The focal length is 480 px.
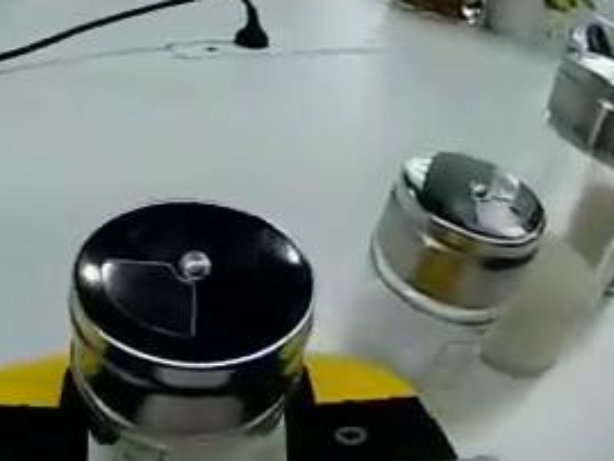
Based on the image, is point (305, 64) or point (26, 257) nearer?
point (26, 257)

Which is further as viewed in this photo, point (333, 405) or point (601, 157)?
point (601, 157)

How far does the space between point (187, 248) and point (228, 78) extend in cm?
33.4

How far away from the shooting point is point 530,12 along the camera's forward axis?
77.6 centimetres

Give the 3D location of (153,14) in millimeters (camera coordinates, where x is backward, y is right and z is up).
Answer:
(-530, -186, 269)

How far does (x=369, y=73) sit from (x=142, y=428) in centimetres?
44.1

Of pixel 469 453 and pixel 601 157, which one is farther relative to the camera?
pixel 469 453

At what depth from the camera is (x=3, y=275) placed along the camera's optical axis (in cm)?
17.0

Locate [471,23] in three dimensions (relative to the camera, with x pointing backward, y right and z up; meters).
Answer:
(-0.889, 0.364, 0.404)

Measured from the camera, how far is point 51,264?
7.20 inches

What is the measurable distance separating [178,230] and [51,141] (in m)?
0.221

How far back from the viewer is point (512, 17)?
0.797 meters

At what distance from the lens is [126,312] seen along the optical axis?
0.074 m

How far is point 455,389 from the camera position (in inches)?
6.97

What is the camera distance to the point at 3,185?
8.48 inches

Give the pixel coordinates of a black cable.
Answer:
[14, 51]

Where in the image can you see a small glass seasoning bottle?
[187,300]

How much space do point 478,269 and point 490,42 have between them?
0.786m

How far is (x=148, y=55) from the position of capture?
41.3cm
